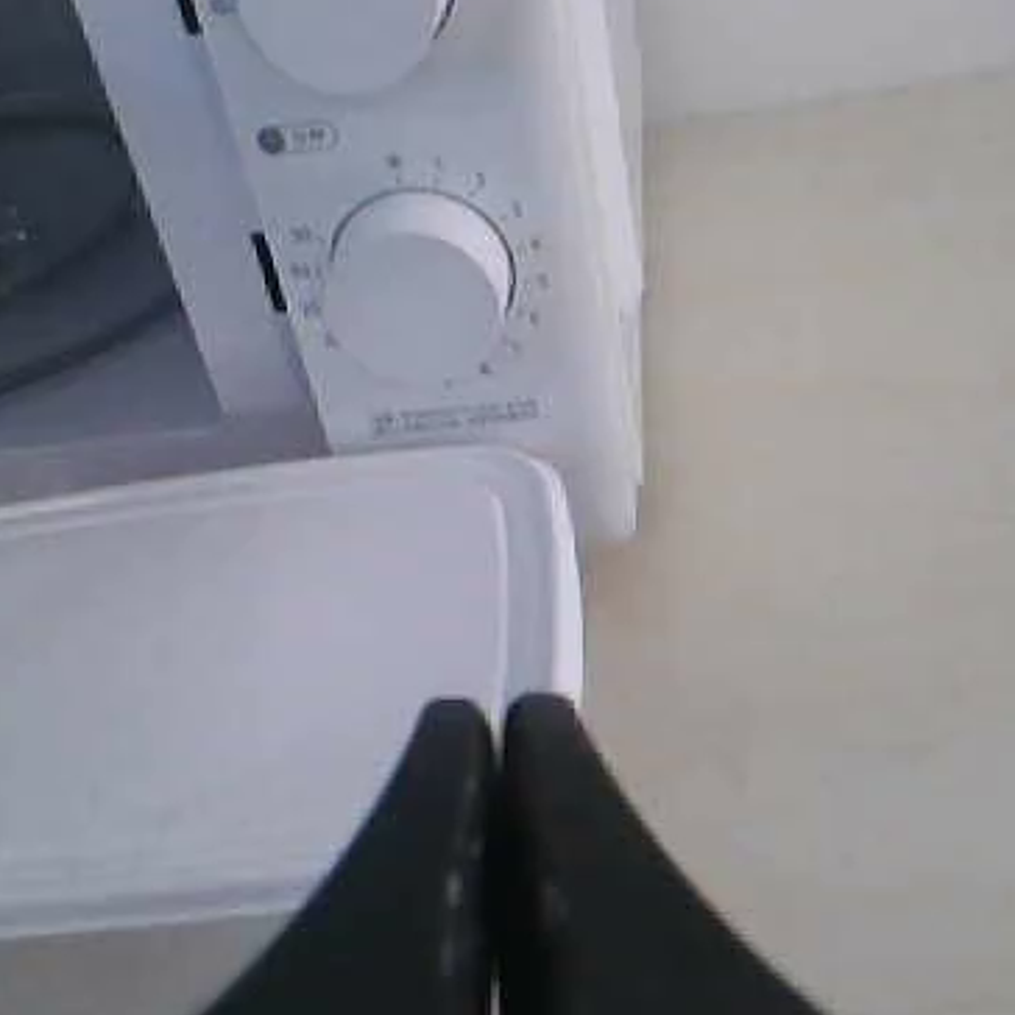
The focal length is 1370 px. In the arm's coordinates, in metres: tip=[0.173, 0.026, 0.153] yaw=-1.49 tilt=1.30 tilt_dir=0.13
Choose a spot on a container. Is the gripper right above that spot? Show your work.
Container: at (146, 706)
Where the gripper would land: below the picture
Gap right in the picture ~ -0.100 m
Gap up in the picture ~ 0.137 m
Picture right, in the arm's axes = (cos(yaw), sin(yaw)) = (cos(-1.49), sin(-1.49)) = (0.081, -0.997)
Picture up, in the arm's axes = (-sin(yaw), cos(yaw)) = (0.997, 0.081)
Move = gap right * picture right + gap up * picture up = -0.100 * (0.081, -0.997) + 0.137 * (0.997, 0.081) = (0.128, 0.111) m
New position = tip + move = (0.173, 0.026) + (0.128, 0.111) = (0.301, 0.137) m
Distance to move = sqrt(0.128**2 + 0.111**2) = 0.169 m
Lined up (within 0.02 m)? 0.169 >= 0.02, so no
